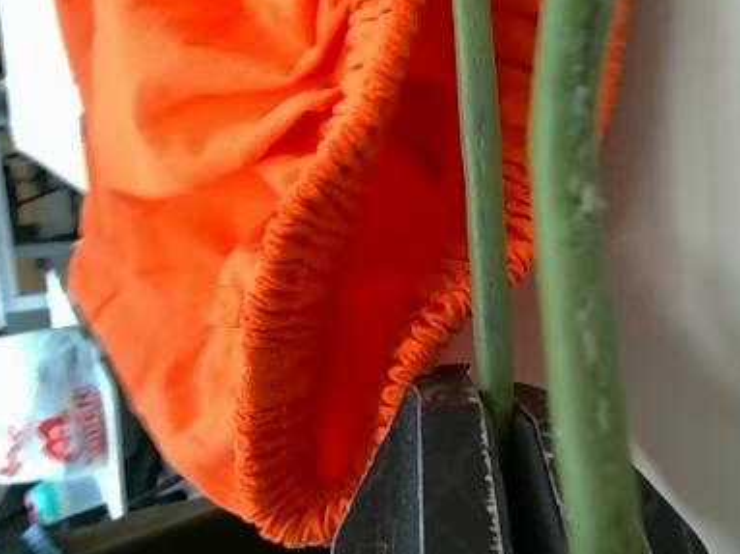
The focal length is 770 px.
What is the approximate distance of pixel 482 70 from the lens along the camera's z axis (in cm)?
8.2

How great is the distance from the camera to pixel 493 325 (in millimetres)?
81

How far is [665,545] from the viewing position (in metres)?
0.060

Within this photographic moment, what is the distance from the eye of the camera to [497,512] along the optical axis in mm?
60

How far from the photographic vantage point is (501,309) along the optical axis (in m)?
0.081

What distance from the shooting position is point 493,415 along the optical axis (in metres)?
0.079

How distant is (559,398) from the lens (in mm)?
59

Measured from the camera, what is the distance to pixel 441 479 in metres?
0.064
